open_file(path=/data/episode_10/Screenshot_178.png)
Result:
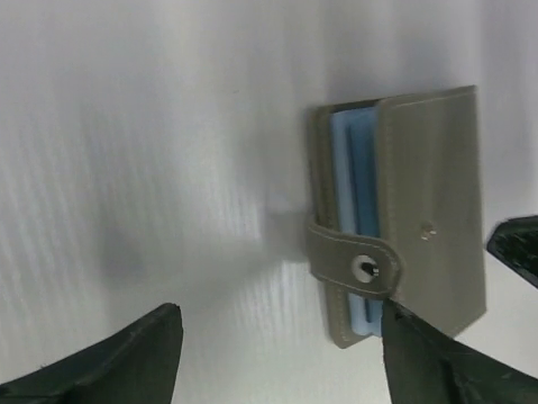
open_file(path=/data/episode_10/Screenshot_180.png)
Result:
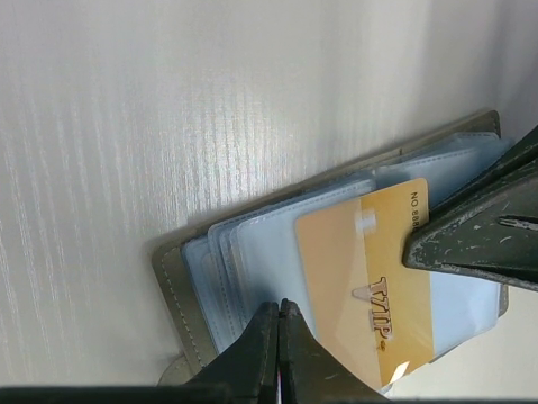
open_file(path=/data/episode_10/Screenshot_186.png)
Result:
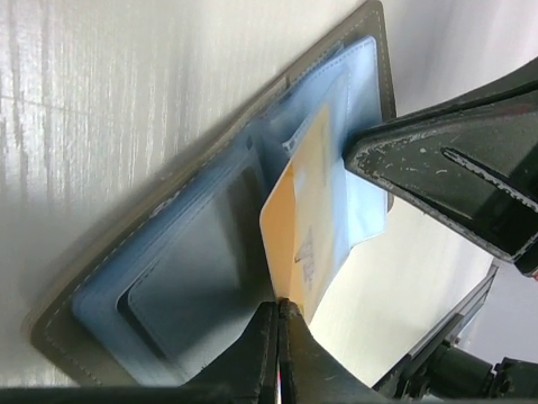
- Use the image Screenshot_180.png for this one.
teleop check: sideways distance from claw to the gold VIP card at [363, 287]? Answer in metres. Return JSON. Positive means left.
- {"left_m": -0.032}
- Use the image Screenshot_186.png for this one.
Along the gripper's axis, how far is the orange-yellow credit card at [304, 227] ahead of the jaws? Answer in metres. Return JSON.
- {"result_m": 0.025}
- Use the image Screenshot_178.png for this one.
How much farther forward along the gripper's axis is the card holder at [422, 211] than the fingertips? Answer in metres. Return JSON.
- {"result_m": 0.044}
